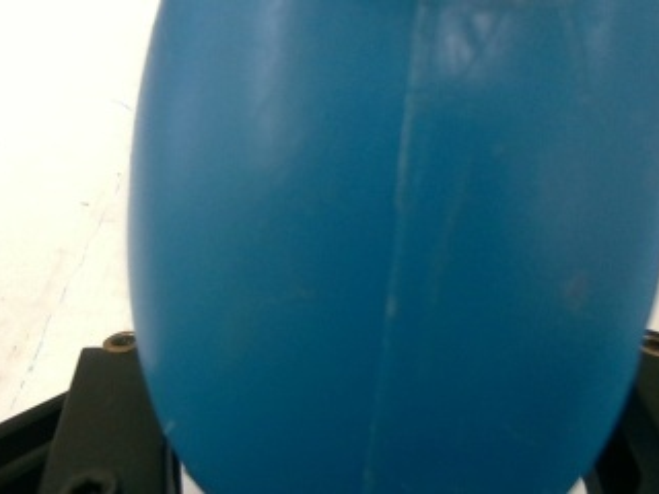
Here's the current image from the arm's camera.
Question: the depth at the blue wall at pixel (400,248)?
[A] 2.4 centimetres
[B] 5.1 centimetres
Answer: B

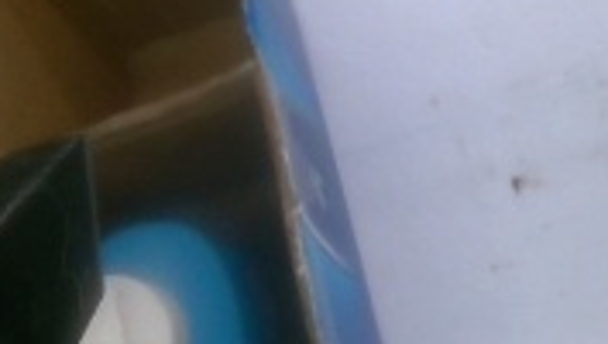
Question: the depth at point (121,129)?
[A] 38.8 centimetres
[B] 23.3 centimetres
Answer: B

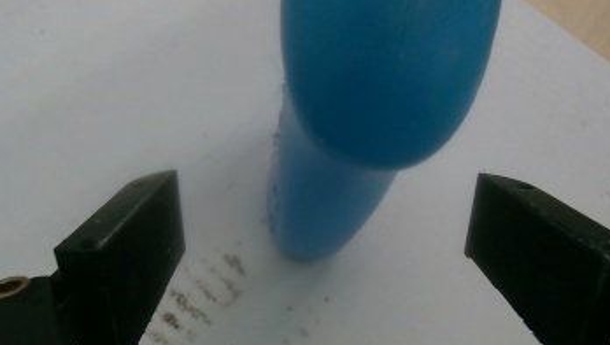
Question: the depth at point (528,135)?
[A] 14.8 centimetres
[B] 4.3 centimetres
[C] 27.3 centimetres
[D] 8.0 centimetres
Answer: C

